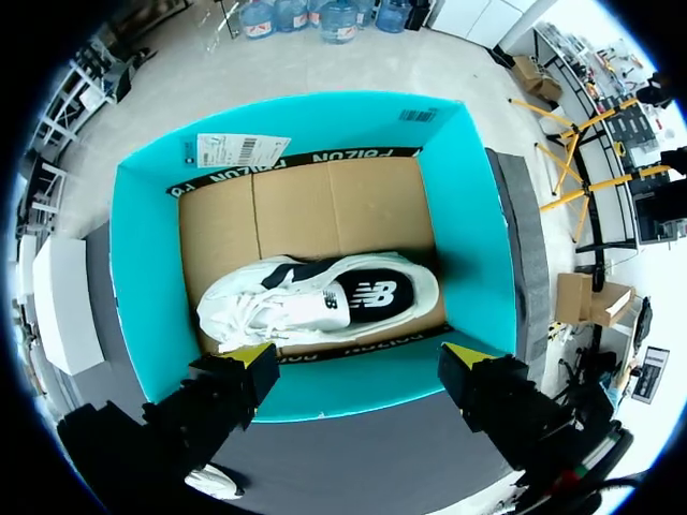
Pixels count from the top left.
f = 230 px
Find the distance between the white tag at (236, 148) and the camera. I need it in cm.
20.9 cm
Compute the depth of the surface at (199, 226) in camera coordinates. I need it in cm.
27.7 cm
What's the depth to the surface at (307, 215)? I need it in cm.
30.4 cm
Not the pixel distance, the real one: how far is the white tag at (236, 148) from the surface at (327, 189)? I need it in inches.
5.6 in
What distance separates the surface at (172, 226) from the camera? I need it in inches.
9.8 in
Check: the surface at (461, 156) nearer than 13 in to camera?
Yes
